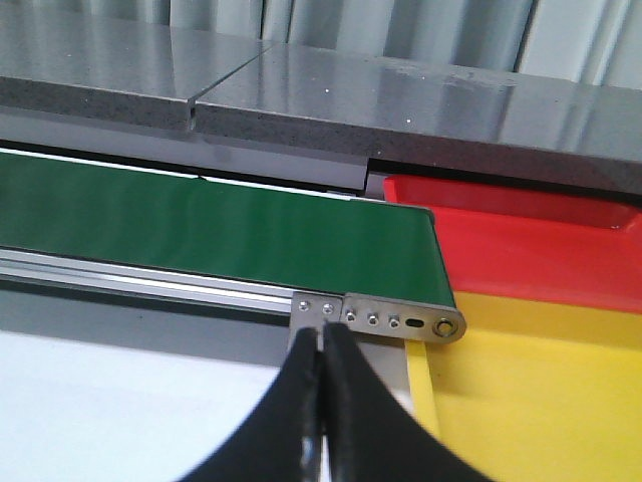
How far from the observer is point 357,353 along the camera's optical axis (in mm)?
97

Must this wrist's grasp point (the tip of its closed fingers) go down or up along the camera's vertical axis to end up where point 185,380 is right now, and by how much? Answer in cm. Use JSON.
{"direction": "down", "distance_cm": 7.0}

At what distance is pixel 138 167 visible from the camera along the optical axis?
0.662 m

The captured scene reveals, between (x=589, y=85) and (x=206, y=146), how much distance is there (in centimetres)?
93.1

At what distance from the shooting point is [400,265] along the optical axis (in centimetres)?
36.3

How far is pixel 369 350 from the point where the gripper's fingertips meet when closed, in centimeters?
27.3

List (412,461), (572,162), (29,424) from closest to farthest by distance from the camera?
(412,461) → (29,424) → (572,162)

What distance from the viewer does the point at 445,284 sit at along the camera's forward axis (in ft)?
1.135

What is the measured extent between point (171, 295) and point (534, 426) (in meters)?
0.256

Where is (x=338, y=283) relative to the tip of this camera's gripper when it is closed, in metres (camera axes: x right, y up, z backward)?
(0.011, -0.005, -0.217)

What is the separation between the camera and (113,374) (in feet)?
1.099

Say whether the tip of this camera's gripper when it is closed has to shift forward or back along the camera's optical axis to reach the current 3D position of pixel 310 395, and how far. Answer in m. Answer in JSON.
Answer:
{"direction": "back", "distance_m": 0.034}

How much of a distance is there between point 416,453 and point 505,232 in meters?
0.568

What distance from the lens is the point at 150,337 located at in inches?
14.55

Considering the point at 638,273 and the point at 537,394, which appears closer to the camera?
the point at 537,394

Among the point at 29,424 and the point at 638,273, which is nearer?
the point at 29,424

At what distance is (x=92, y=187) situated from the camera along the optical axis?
16.59 inches

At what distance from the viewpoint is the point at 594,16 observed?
1.112 metres

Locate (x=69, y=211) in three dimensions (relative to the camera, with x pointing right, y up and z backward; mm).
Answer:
(-189, 14, -380)

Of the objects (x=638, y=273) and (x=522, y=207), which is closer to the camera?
(x=638, y=273)

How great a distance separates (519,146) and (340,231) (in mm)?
310

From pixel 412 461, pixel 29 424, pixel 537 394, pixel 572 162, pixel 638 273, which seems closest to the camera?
pixel 412 461

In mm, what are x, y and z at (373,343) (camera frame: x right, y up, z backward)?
(44, -90, -387)

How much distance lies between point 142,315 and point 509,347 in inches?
11.51

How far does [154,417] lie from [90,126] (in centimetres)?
44.5

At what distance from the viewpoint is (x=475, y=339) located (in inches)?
15.90

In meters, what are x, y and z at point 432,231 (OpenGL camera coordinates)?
(0.098, -0.002, -0.421)
